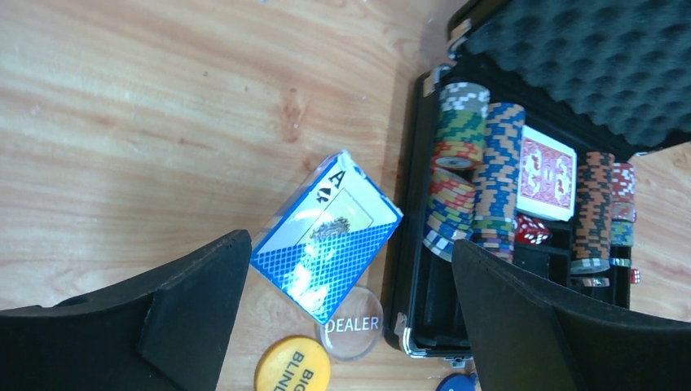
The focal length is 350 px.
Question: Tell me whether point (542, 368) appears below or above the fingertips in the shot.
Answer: below

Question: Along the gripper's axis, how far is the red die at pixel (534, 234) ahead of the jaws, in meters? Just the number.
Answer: 0.094

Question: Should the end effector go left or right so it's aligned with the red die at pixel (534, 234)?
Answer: right

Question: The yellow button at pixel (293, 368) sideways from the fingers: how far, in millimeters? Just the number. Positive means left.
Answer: 35

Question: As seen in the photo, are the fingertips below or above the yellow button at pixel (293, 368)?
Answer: above

